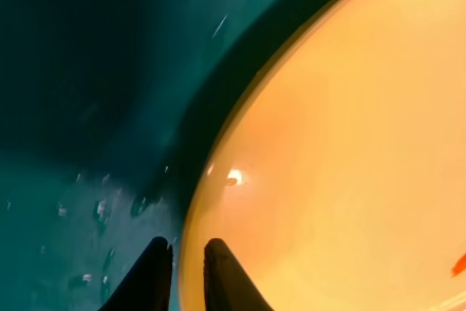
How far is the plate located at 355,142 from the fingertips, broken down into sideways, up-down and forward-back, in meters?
0.052 m right; 0.023 m up; 0.022 m forward
